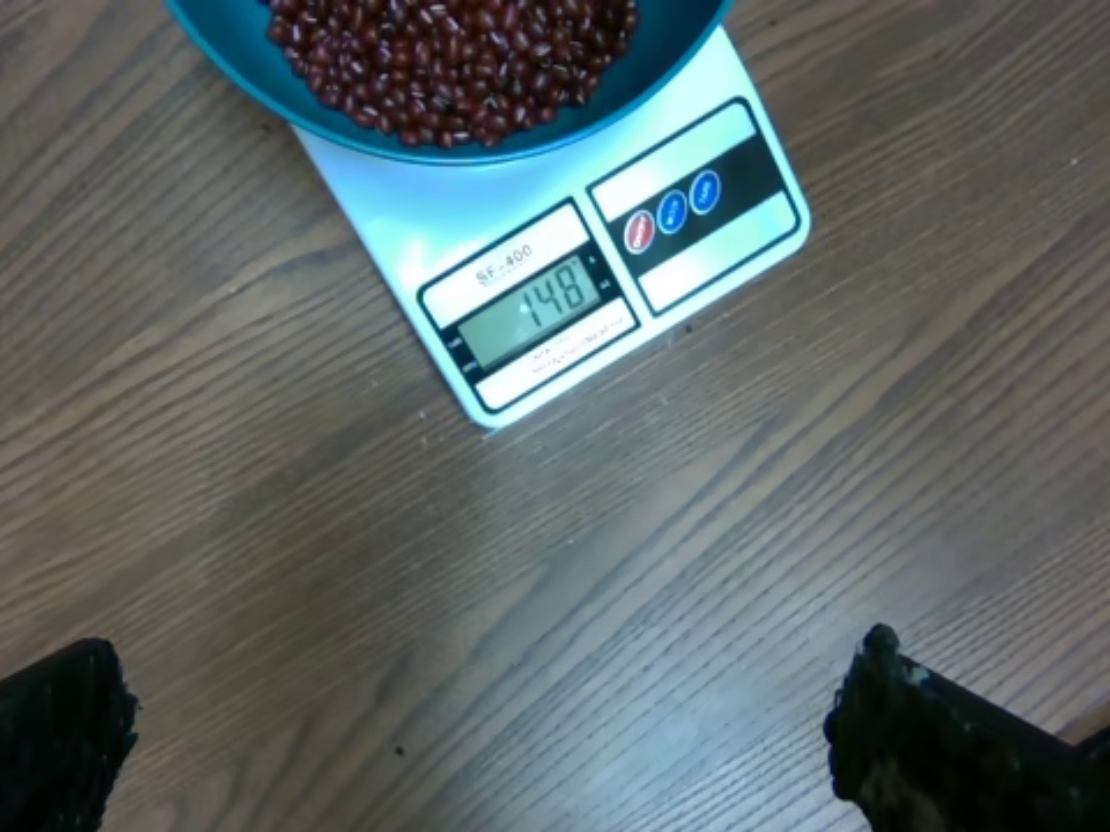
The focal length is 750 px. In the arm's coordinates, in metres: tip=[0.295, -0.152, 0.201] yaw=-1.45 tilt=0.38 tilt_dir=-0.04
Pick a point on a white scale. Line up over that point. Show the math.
White scale: pixel (549, 255)
Spot straight below the gripper: (463, 459)
Error right in the image ≈ 0.032 m
Error up in the image ≈ 0.080 m
Image right, in the arm's axes = (cos(yaw), sin(yaw)) = (cos(-1.45), sin(-1.45)) = (0.121, -0.993)
Image up, in the arm's axes = (-sin(yaw), cos(yaw)) = (0.993, 0.121)
Move = error right × image right + error up × image up = 0.032 × (0.121, -0.993) + 0.080 × (0.993, 0.121) = (0.083, -0.022) m
Goal = tip + move = (0.295, -0.152) + (0.083, -0.022) = (0.378, -0.174) m
Distance to move = √(0.083² + (-0.022)²) = 0.086 m
Lined up before the move (within 0.02 m)? 0.086 ≥ 0.02, so no
